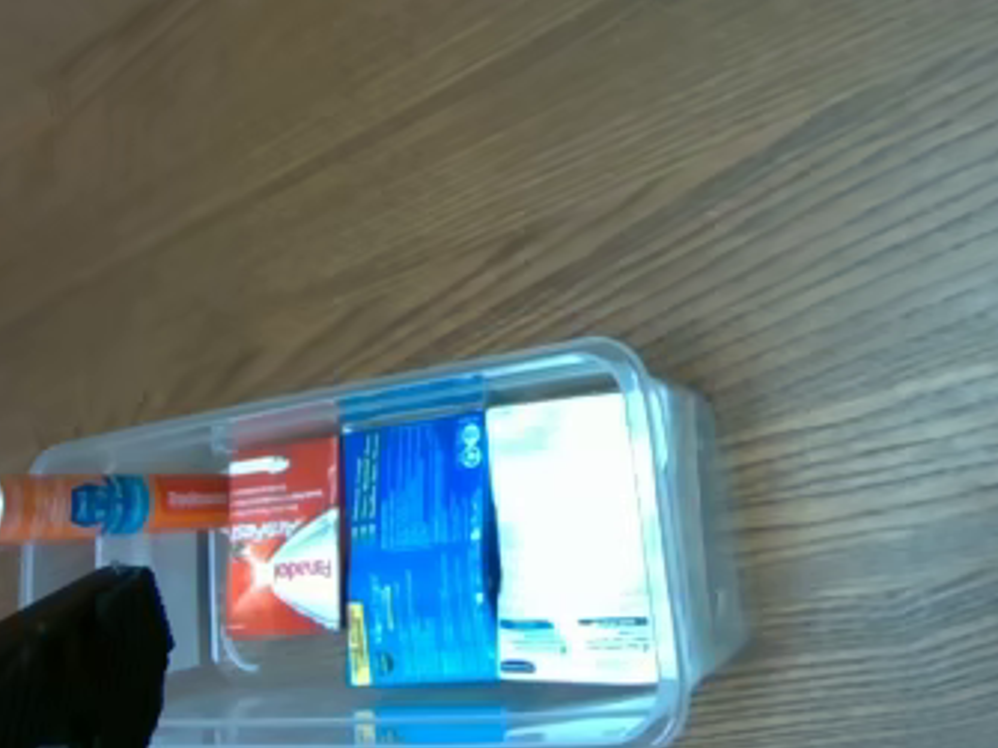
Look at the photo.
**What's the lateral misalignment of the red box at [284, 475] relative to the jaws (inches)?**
left 6.3

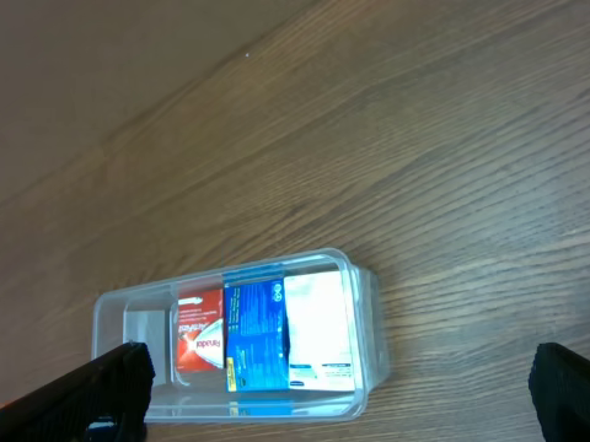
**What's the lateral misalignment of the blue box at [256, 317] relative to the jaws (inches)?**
left 3.4

